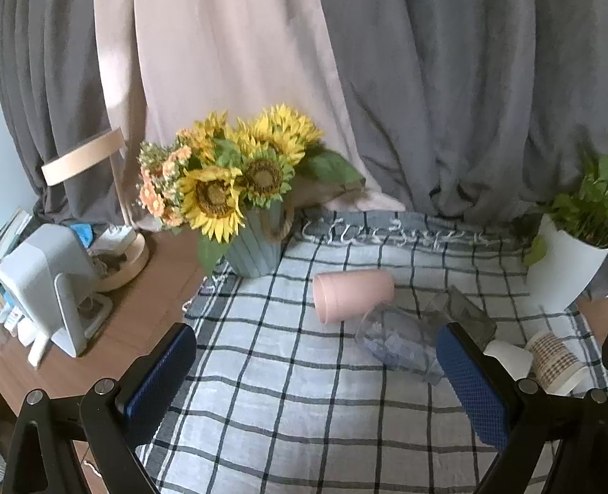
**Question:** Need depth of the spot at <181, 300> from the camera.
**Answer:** 48.0 cm

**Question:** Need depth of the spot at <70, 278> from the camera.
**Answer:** 35.3 cm

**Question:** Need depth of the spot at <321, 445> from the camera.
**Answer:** 27.5 cm

